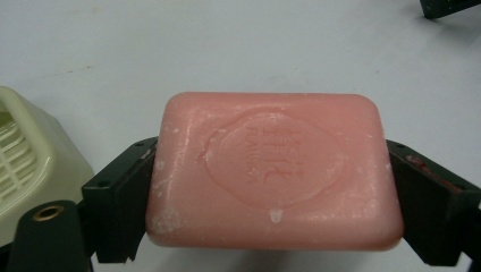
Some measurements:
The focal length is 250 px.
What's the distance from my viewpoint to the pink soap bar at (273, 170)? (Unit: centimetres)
~7.3 cm
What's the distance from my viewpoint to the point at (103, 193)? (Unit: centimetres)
~6.1 cm
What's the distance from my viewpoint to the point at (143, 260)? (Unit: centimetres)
~12.2 cm
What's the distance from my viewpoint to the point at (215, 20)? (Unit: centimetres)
~20.8 cm
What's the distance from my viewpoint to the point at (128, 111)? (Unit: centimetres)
~16.5 cm
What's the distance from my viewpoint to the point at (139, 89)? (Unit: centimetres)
~17.4 cm
